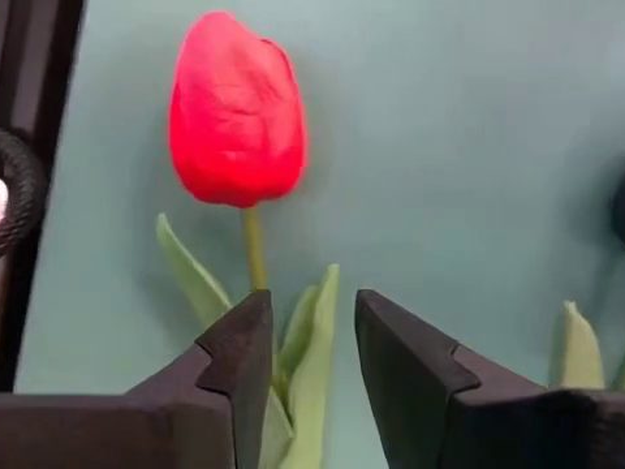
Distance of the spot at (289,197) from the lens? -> 115mm
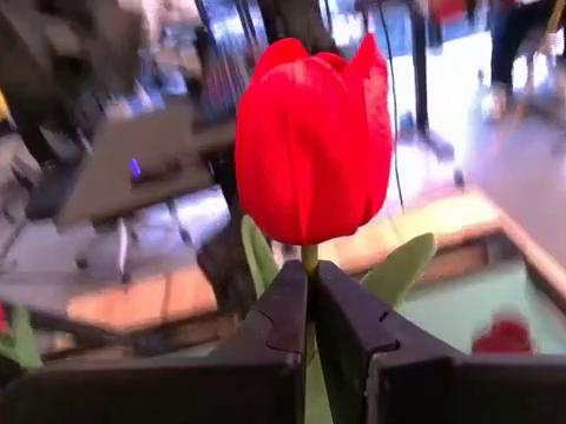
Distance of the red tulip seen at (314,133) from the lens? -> 80mm
